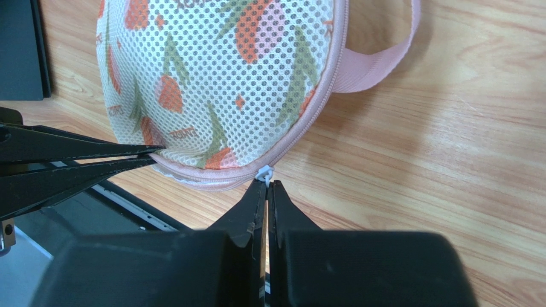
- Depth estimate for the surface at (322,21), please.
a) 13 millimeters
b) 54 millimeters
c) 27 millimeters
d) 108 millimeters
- d
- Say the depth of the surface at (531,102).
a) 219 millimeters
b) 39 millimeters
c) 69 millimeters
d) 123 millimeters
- d
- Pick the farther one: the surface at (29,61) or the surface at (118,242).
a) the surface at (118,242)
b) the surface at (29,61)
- b
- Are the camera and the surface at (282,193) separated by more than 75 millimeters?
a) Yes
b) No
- a
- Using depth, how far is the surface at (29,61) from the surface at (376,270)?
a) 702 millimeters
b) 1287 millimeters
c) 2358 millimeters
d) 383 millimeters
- d
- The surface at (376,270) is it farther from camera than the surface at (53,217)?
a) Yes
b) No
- b
